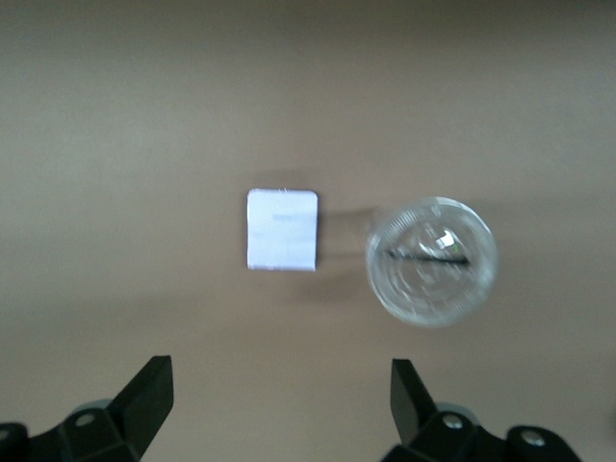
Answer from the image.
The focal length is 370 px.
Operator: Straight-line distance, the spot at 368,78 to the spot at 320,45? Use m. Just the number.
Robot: 0.061
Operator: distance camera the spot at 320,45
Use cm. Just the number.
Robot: 39.0
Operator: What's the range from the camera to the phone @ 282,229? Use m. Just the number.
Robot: 0.413
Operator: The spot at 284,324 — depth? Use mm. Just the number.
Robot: 434
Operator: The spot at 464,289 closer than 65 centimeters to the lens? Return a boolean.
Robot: true
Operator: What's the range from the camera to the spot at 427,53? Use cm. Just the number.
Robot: 39.5
